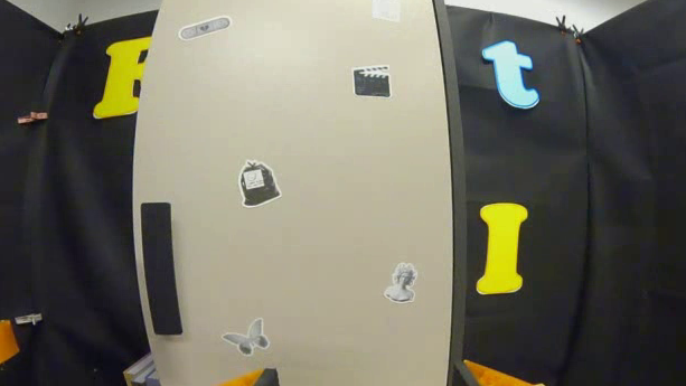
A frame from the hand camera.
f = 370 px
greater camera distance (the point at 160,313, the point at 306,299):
The point at 306,299
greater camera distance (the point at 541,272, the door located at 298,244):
The point at 541,272
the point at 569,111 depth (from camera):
97 centimetres
